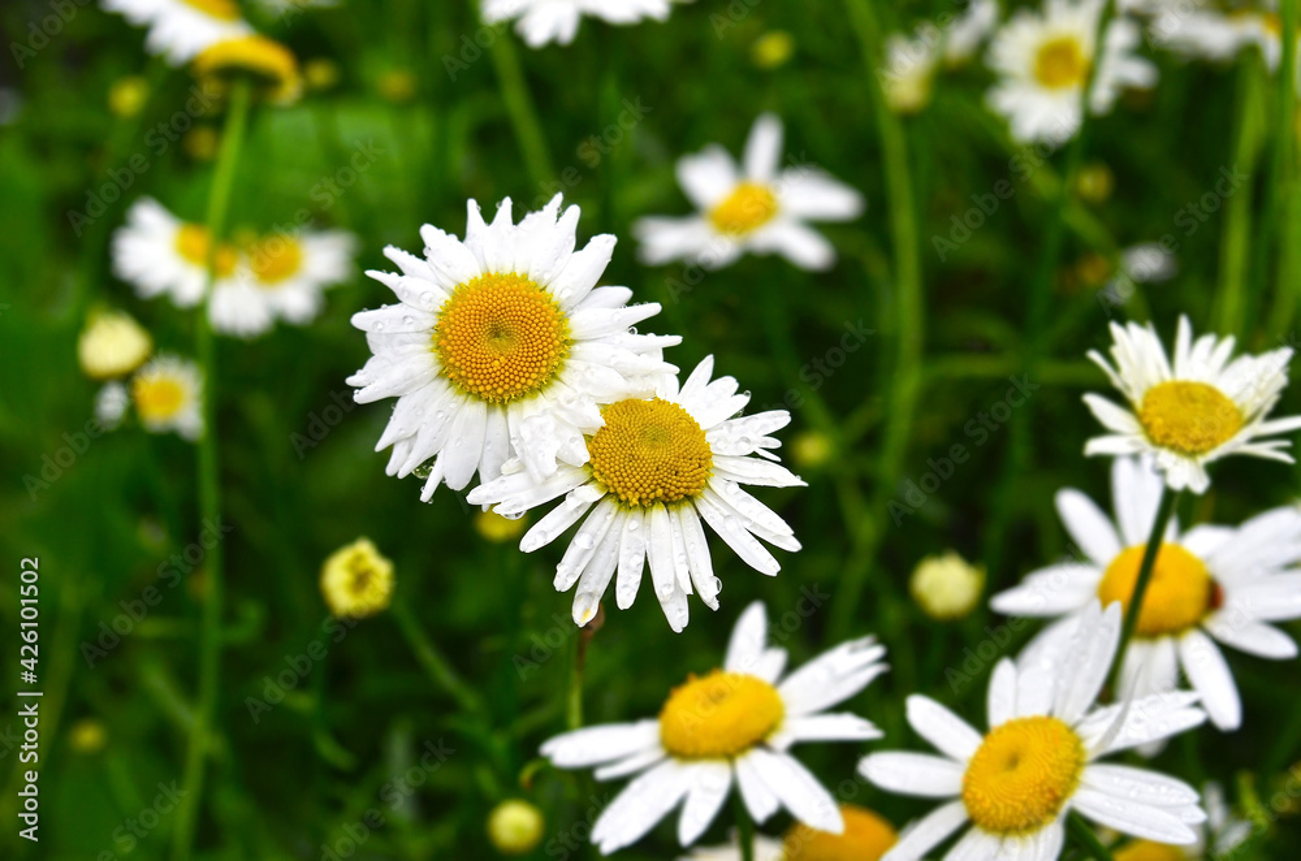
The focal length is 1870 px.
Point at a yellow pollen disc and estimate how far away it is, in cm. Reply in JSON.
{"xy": [501, 337], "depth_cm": 22.5}
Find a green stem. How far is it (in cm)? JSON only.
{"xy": [1142, 582], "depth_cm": 24.9}
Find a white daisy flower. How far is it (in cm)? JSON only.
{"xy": [501, 349], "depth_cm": 22.4}
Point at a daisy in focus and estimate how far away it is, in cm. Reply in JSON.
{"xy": [658, 494], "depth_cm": 22.2}
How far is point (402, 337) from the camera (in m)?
0.225
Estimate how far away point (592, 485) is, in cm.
22.3
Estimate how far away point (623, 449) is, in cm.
22.2
